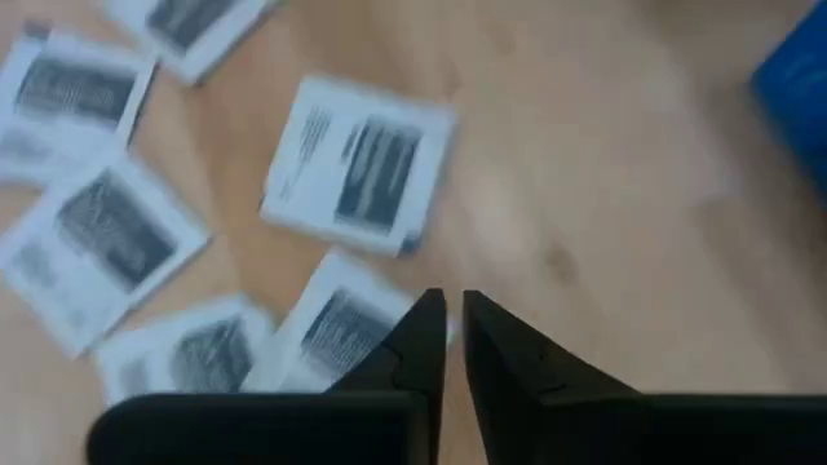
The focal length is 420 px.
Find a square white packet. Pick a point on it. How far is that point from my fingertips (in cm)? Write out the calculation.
Where the fingertips would meet: at (457, 305), depth: about 10.9 cm
Square white packet: at (107, 237), depth: about 13.9 cm
Forward = object depth - fingertip depth = 13.9 - 10.9 = 3.0 cm
Right of the fingertips: about -11.4 cm
Down from the fingertips: about -1.8 cm
Straight-line distance = sqrt(forward^2 + right^2 + down^2) = sqrt(3.0^2 + (-11.4)^2 + (-1.8)^2) = 11.9 cm
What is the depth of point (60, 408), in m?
0.131
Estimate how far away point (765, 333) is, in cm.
14.1
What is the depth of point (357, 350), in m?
0.136
